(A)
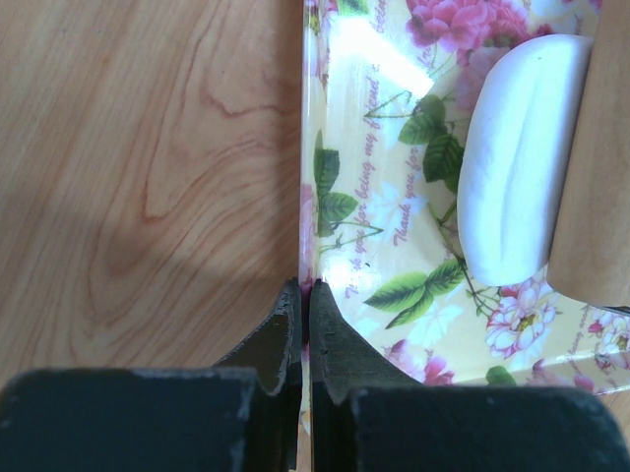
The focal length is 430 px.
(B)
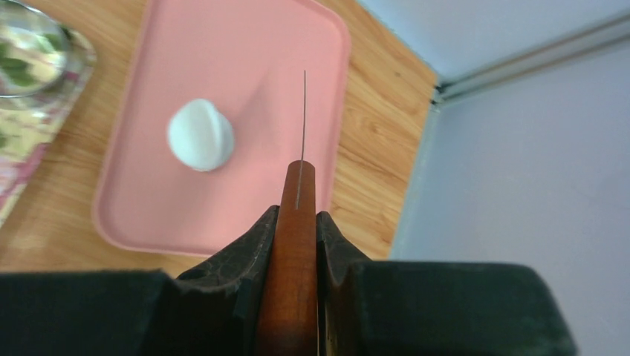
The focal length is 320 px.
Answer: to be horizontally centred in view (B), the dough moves right.
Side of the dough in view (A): right.
